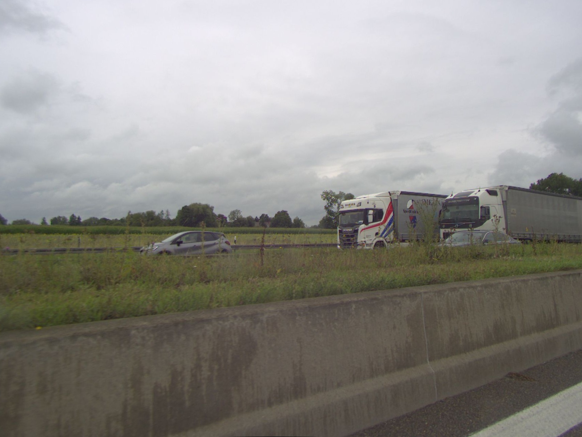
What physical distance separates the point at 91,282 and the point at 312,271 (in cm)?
244

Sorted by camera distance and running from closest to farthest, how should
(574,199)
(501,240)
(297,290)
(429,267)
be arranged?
(297,290), (429,267), (501,240), (574,199)

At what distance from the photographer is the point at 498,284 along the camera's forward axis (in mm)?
3995

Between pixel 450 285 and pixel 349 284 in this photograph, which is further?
pixel 450 285

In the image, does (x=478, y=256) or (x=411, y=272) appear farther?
(x=478, y=256)

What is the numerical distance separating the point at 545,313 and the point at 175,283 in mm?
4352

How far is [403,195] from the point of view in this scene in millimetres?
22997

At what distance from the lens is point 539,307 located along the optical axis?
14.4 feet

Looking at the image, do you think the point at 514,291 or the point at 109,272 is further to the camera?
the point at 514,291

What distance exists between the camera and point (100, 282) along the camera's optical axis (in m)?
3.51

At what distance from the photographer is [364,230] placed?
21610 millimetres

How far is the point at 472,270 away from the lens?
4497 mm

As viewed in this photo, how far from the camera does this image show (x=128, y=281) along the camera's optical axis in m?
3.64

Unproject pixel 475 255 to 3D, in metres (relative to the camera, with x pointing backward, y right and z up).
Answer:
(-6.86, 3.44, -0.66)

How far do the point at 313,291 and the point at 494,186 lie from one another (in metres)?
22.1

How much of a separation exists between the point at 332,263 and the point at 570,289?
311 cm

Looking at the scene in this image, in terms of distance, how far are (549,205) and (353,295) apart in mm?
27251

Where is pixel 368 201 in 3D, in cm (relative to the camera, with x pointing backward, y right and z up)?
(-2187, 466, 100)

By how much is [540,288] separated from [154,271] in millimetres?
4648

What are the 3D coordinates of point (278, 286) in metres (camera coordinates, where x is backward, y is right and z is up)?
(-3.25, -0.12, -0.59)

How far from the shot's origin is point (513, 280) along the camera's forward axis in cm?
416

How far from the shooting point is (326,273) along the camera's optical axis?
4006 millimetres

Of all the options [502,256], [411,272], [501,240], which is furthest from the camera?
[501,240]
